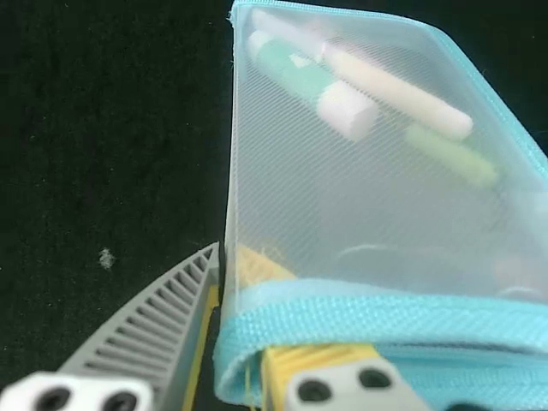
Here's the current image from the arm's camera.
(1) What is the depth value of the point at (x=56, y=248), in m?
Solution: 0.24 m
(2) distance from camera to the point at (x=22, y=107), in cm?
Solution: 25 cm
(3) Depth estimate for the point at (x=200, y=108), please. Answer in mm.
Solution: 254 mm
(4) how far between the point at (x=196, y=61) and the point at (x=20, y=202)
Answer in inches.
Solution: 6 in
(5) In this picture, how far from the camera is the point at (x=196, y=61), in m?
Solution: 0.26 m
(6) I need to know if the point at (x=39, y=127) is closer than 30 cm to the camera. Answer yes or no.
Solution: yes
